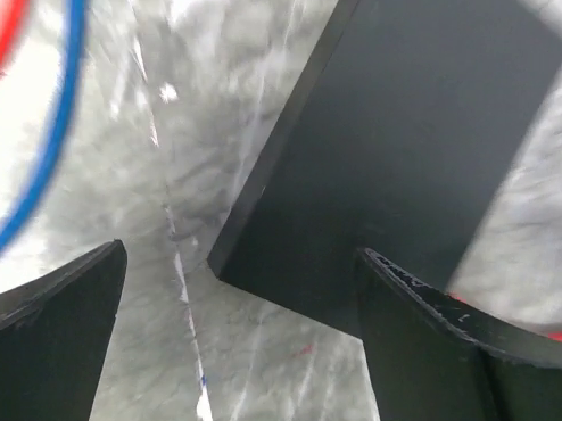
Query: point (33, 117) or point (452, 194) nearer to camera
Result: Point (33, 117)
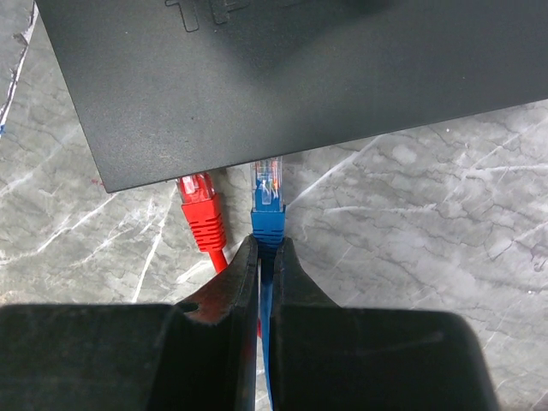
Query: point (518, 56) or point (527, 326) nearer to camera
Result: Point (518, 56)
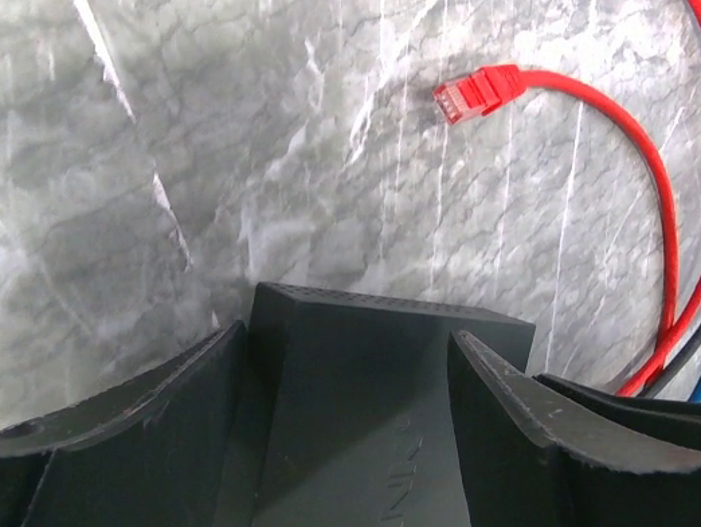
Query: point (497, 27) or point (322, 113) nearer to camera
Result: Point (322, 113)
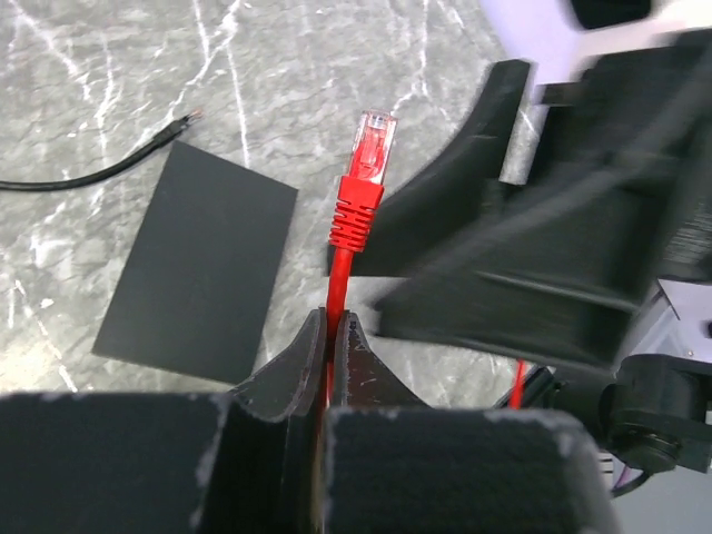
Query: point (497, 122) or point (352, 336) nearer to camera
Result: Point (352, 336)
